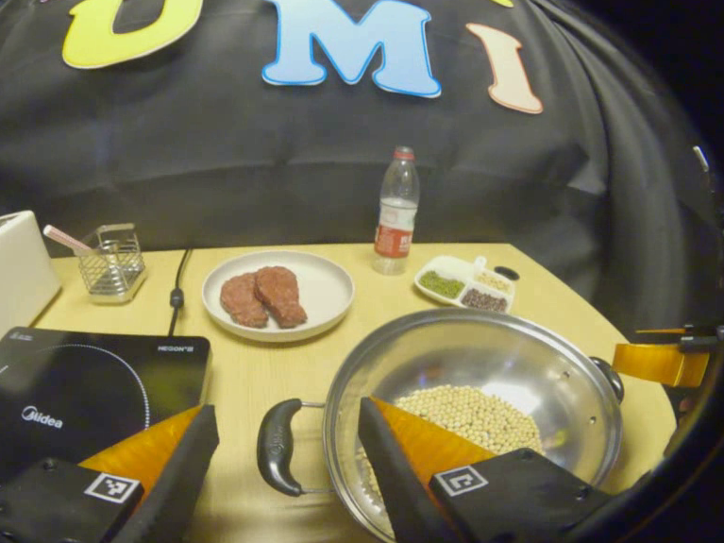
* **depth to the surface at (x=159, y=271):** 0.454 metres
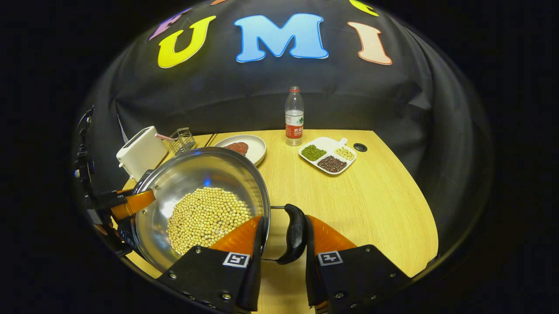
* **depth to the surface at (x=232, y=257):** 0.062 metres
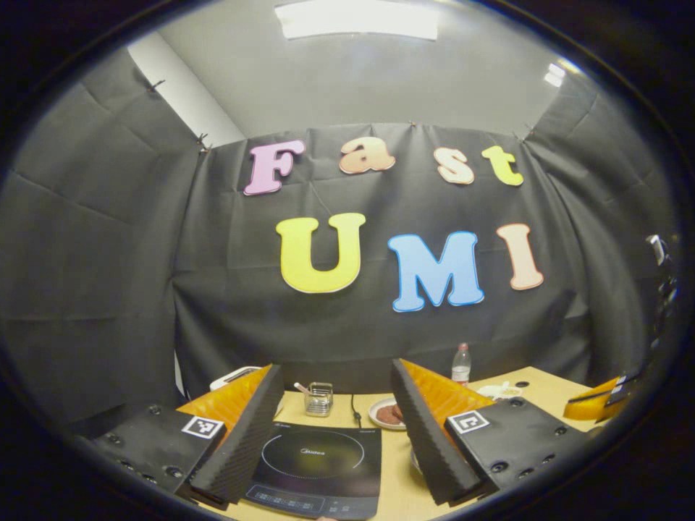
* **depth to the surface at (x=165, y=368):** 0.639 metres
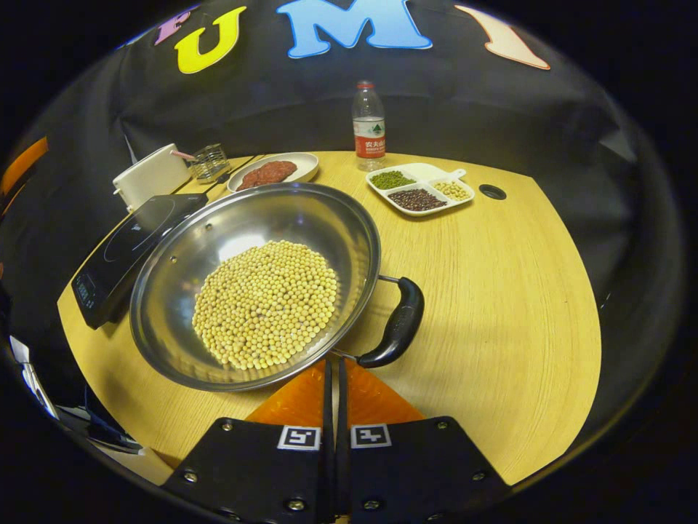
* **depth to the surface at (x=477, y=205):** 0.336 metres
